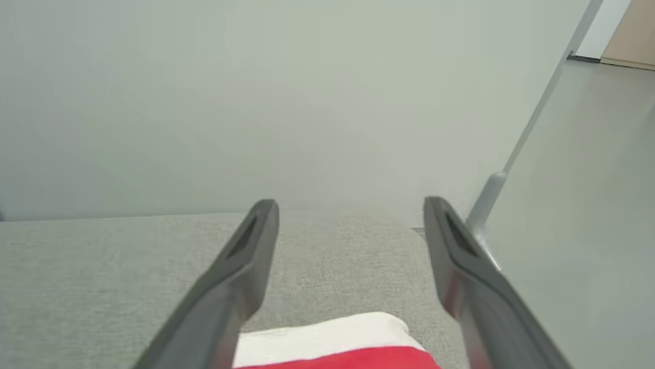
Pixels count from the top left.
<question>Quick one: depth of point (346, 167)? Answer in a sentence.</question>
<answer>The distance between the camera and point (346, 167) comes out to 70.5cm.</answer>
<question>How far does point (270, 327) sit from point (346, 167)? Tell me briefly.</question>
<answer>The Euclidean distance from point (346, 167) to point (270, 327) measures 46.2cm.</answer>
<question>Estimate, in the real 3D scene, the distance from point (116, 63) to point (102, 153). Tell me briefly.</question>
<answer>distance from point (116, 63) to point (102, 153) is roughly 16.3cm</answer>
<question>Depth check: which is nearer the camera, point (367, 23) or point (270, 327)? Answer in a sentence.</question>
<answer>From the camera's viewpoint, the closer of point (367, 23) and point (270, 327) is point (270, 327).</answer>
<question>Point (99, 285) or point (102, 153): which one is nearer the camera? Answer in a sentence.</question>
<answer>Of point (99, 285) and point (102, 153), the shallower in depth is point (99, 285).</answer>
<question>Estimate the real-world distance between point (341, 270) and point (367, 23). Answer in a sentence.</question>
<answer>In the real scene, point (341, 270) and point (367, 23) are separated by 34.6cm, point to point.</answer>
<question>In terms of distance from the camera, does point (116, 63) exceed point (341, 270)?</question>
<answer>yes</answer>
